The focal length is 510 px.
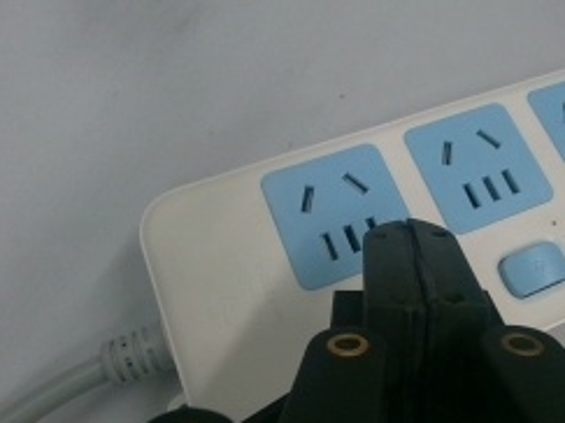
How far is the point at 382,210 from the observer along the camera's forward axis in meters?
0.133

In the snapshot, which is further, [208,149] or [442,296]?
[208,149]

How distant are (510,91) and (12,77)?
0.167m

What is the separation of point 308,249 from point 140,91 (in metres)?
0.095

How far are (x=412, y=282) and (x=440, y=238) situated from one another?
1.5 centimetres

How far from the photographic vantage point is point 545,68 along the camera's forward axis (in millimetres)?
186

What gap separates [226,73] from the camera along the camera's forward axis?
0.620ft

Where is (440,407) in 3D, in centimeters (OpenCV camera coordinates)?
(2.3, 2.9, 7.0)

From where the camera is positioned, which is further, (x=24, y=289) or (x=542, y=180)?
(x=24, y=289)

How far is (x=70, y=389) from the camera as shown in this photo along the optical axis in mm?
132

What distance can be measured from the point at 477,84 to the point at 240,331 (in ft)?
0.422

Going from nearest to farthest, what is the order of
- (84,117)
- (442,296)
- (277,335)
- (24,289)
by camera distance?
1. (442,296)
2. (277,335)
3. (24,289)
4. (84,117)

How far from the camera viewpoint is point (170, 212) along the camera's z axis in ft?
0.447

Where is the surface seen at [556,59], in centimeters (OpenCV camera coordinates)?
(10.8, -6.1, 18.7)

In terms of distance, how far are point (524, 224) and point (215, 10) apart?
14.0 cm

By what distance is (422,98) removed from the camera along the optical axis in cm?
18.2

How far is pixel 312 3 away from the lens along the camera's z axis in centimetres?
20.1

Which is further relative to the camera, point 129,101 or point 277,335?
point 129,101

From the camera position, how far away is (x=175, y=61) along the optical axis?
0.192 meters

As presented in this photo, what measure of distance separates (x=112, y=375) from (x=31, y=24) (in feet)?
0.452

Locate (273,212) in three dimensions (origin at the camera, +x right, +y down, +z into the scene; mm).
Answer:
(-2, 0, 134)

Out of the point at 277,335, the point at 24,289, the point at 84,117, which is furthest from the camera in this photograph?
the point at 84,117

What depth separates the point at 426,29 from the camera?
19.5cm
